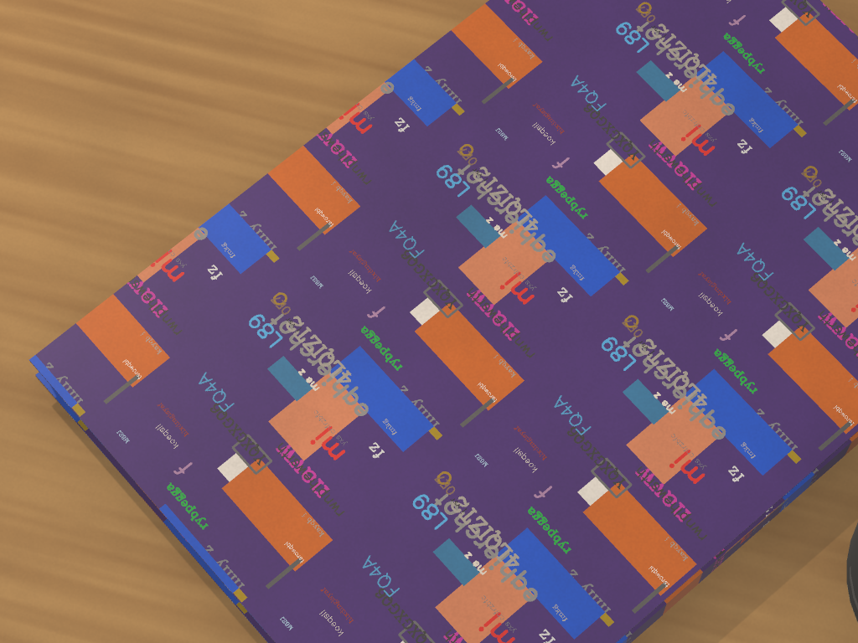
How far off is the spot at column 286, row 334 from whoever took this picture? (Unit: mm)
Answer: 714
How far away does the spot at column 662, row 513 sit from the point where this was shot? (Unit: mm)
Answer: 696
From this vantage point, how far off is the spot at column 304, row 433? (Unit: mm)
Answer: 703
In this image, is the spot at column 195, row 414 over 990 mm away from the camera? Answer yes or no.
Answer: no
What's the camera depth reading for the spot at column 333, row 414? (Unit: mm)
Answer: 705
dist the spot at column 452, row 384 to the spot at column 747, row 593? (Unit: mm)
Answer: 98
